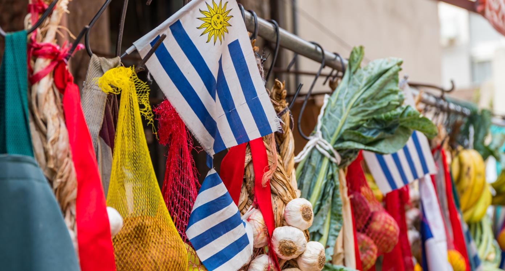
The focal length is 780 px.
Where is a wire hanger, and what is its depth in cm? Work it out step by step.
Pixel: (310, 92)
Opposite edges: (301, 136), (321, 47)
Size in pixels = sqrt((321 - 301)^2 + (136 - 47)^2) = 91 px
Real size ≈ 17.3 cm
Distance from the camera = focal length * real size / size in pixels = 780 * 17.3 / 91 = 148.3 cm
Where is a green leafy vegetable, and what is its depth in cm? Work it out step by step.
Pixel: (357, 131)
Opposite edges: (310, 233), (395, 59)
Size in pixels = sqrt((395 - 310)^2 + (233 - 59)^2) = 194 px
Real size ≈ 36.3 cm
Distance from the camera = focal length * real size / size in pixels = 780 * 36.3 / 194 = 145.9 cm
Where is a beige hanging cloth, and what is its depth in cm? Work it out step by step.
Pixel: (101, 114)
Opposite edges: (95, 55), (106, 196)
Size in pixels = sqrt((106 - 95)^2 + (196 - 55)^2) = 141 px
Real size ≈ 20.8 cm
Distance from the camera = focal length * real size / size in pixels = 780 * 20.8 / 141 = 115.1 cm
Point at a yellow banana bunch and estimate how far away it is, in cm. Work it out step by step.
Pixel: (470, 180)
Opposite edges: (466, 149), (472, 215)
Size in pixels = sqrt((472 - 466)^2 + (215 - 149)^2) = 66 px
Real size ≈ 18.8 cm
Distance from the camera = focal length * real size / size in pixels = 780 * 18.8 / 66 = 222.2 cm
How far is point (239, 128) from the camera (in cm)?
117.9
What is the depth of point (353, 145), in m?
1.430
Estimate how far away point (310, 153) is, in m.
1.449
